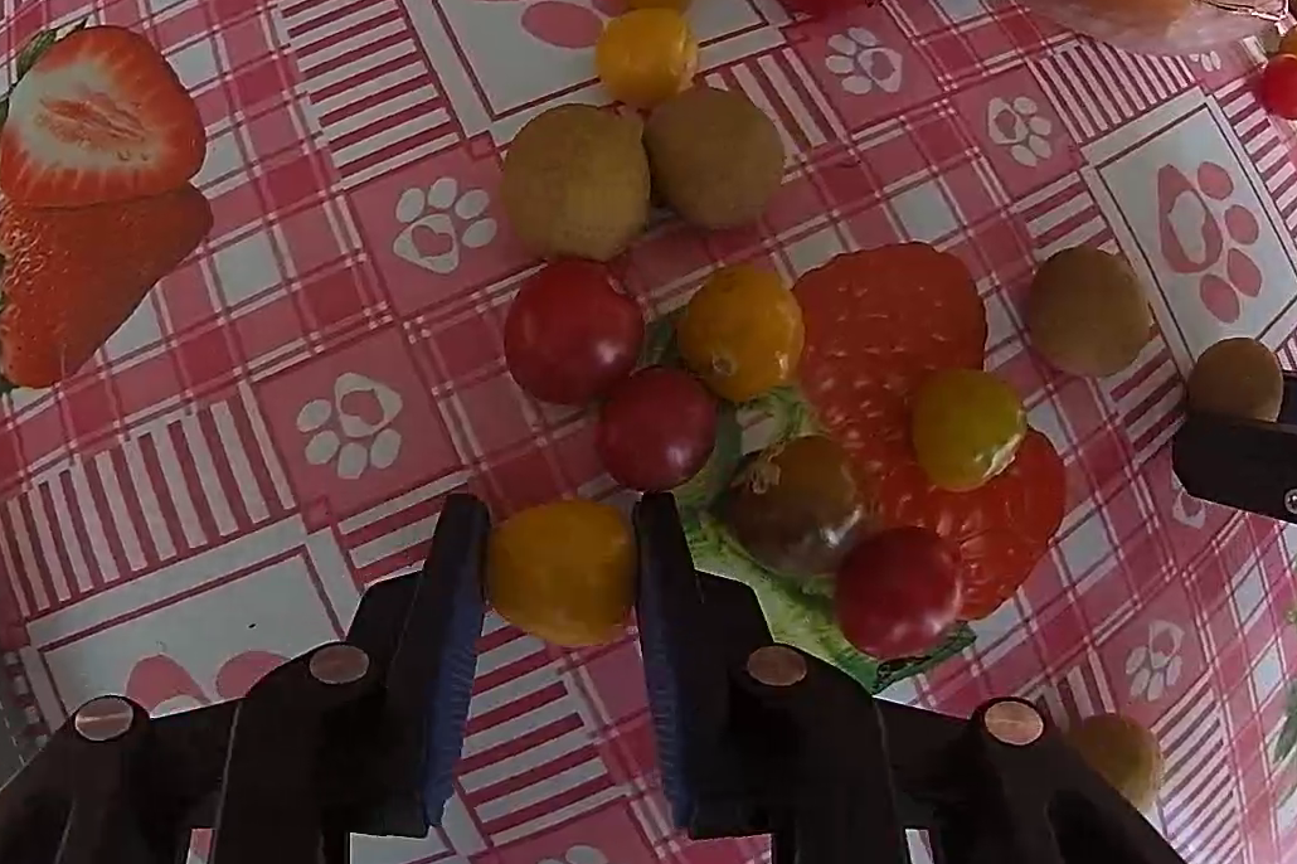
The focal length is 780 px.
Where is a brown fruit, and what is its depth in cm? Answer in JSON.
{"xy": [717, 153], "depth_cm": 12.9}
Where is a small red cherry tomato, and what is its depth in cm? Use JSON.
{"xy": [899, 579], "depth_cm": 11.1}
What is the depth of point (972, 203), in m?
0.148
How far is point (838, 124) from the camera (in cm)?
15.2
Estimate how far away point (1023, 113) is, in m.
0.155
